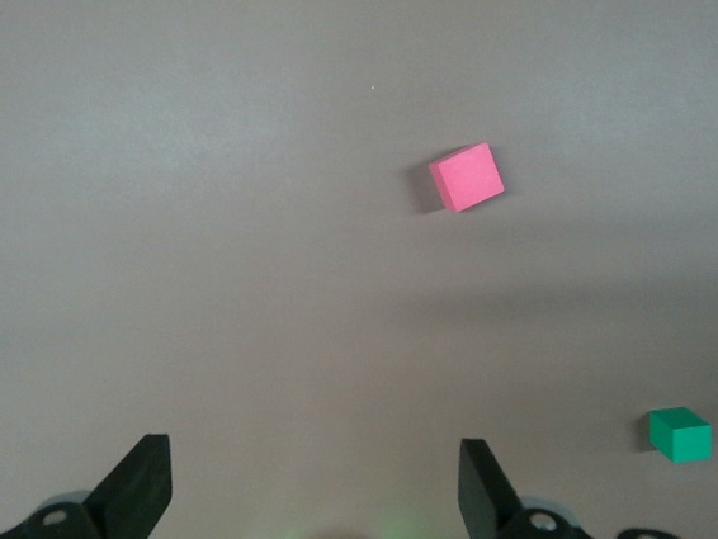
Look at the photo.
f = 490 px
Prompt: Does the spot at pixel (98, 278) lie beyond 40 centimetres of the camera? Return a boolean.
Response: true

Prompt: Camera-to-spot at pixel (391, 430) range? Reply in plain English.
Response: Its depth is about 68.4 centimetres.

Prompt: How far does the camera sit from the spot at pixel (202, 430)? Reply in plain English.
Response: Approximately 67.8 centimetres.

